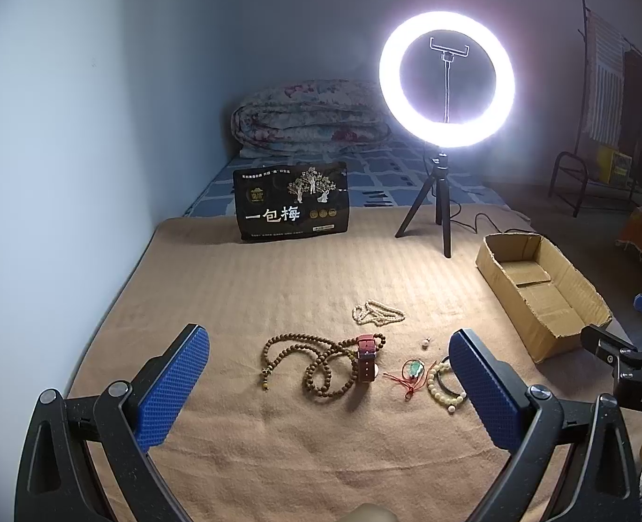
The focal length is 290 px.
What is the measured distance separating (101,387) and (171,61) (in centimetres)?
81.5

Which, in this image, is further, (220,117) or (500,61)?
(220,117)

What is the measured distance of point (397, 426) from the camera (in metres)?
0.28

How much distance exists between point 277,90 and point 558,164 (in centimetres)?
192.2

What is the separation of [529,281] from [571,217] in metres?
1.59

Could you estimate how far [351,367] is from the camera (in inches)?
13.99

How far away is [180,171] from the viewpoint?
0.76 meters

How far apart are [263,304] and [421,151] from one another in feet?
3.82

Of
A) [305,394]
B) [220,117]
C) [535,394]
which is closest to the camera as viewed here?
[535,394]

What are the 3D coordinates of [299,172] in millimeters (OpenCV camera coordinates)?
(-44, -179, 562)

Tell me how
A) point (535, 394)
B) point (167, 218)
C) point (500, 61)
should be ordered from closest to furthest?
point (535, 394), point (500, 61), point (167, 218)

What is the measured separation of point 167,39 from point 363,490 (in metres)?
1.02

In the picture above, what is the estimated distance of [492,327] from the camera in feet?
1.26

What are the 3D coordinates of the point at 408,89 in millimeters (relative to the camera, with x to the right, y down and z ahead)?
(155, -301, 430)

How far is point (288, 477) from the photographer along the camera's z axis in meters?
0.24

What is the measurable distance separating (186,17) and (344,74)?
3.050 ft

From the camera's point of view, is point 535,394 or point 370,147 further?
point 370,147

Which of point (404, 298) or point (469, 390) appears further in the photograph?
point (404, 298)

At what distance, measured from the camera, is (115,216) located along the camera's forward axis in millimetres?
468

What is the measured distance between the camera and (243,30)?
3.818ft

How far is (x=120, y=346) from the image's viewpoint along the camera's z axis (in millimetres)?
365

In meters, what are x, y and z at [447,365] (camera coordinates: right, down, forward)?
(0.164, 0.139, 0.335)

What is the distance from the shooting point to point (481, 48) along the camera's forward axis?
0.35m
